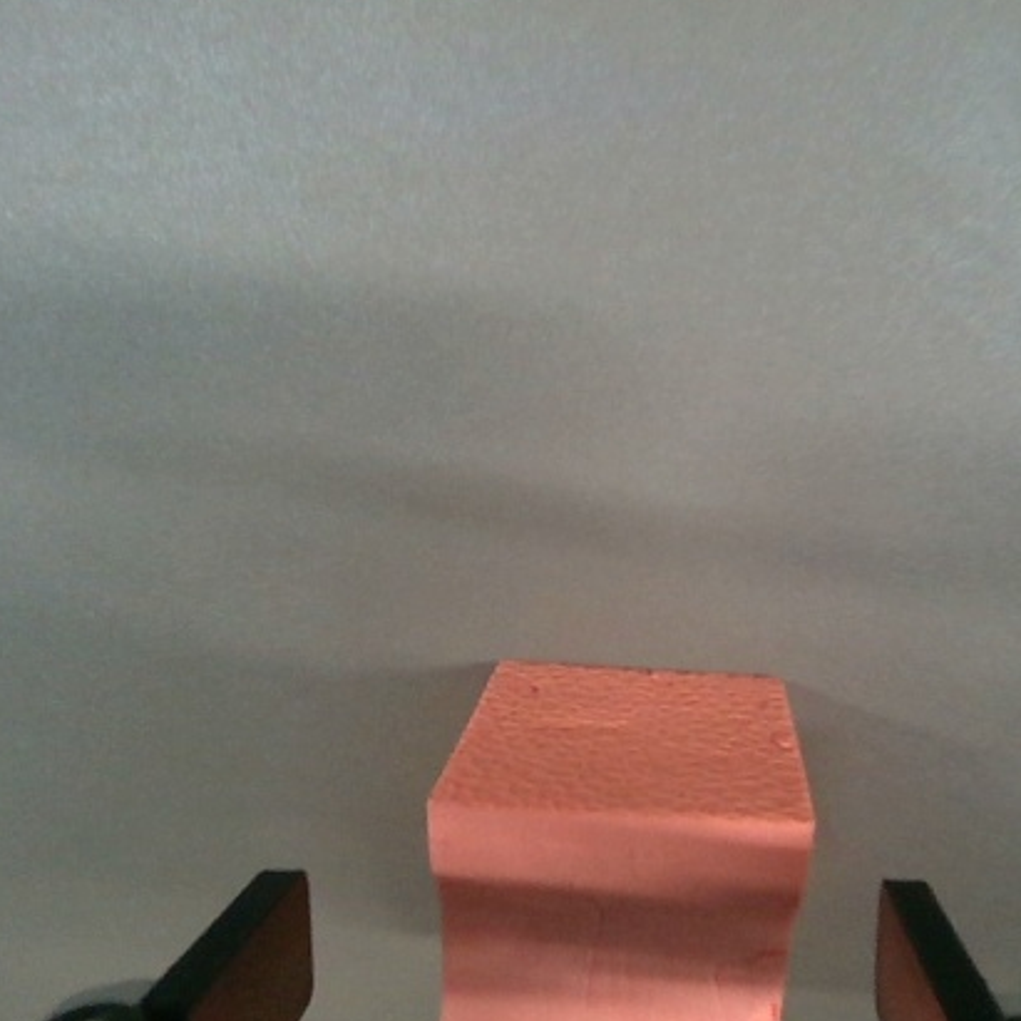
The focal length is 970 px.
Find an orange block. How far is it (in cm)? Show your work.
Location: (624, 813)
Edge pixels: (440, 886), (797, 911)
Size in the image = √((797 − 440)² + (911 − 886)²) = 358 px
True size ≈ 5.4 cm
Depth = focal length × true size / size in the image = 970 × 5.4 / 358 = 14.6 cm
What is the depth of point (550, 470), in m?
0.188
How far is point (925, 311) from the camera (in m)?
0.176
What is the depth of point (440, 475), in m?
0.190
